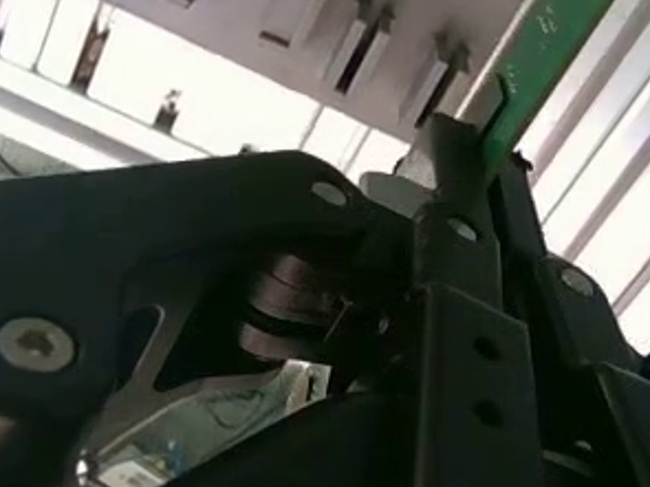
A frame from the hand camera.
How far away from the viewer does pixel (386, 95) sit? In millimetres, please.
370 millimetres.
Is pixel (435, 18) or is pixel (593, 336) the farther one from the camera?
I think pixel (435, 18).
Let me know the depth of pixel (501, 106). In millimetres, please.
Roughly 158 millimetres.
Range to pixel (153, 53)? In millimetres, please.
Pixel (153, 53) sits about 382 millimetres away.
